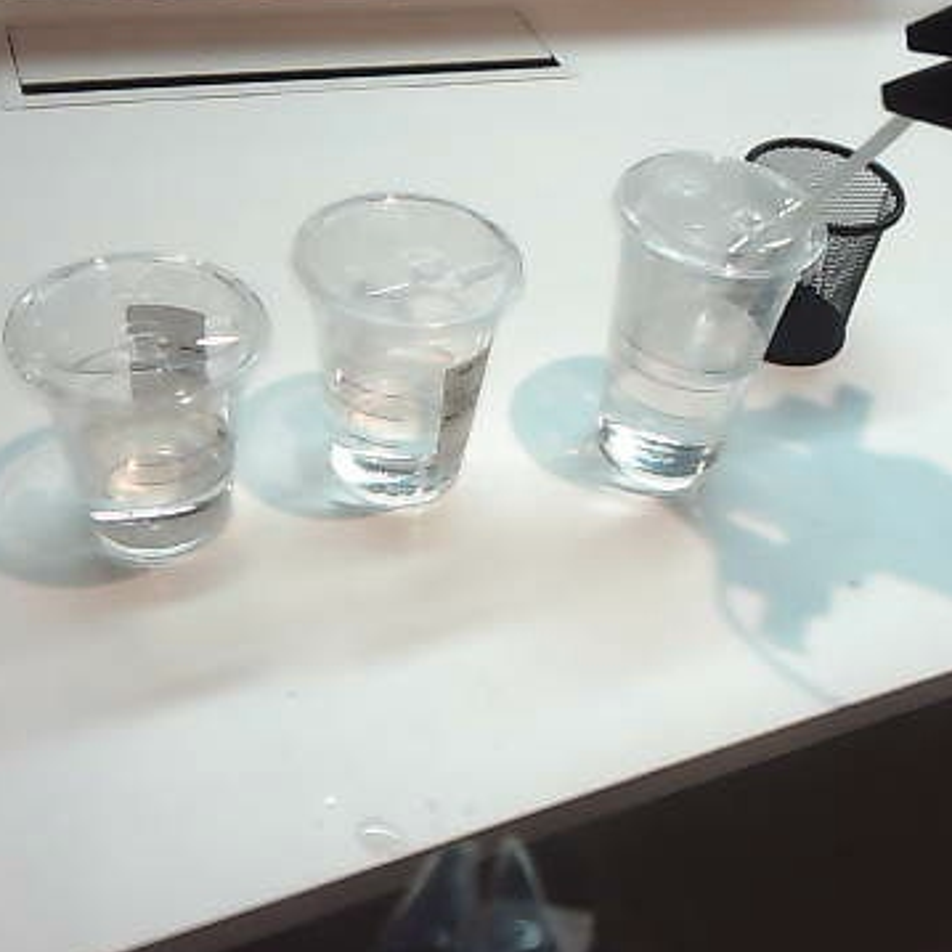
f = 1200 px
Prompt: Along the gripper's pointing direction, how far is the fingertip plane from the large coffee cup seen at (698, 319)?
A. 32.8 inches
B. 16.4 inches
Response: B.

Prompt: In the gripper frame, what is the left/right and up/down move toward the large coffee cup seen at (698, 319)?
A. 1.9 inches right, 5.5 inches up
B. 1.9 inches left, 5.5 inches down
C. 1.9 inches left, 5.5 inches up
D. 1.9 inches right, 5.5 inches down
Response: D.

